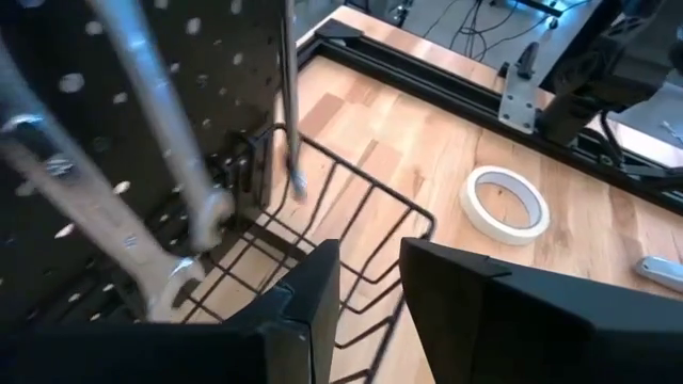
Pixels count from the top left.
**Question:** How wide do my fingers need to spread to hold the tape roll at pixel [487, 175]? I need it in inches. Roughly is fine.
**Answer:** 4 inches.

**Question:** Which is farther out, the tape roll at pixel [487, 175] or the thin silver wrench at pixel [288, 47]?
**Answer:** The tape roll.

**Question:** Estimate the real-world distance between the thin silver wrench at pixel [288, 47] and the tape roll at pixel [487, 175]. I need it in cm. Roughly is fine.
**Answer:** 31 centimetres.

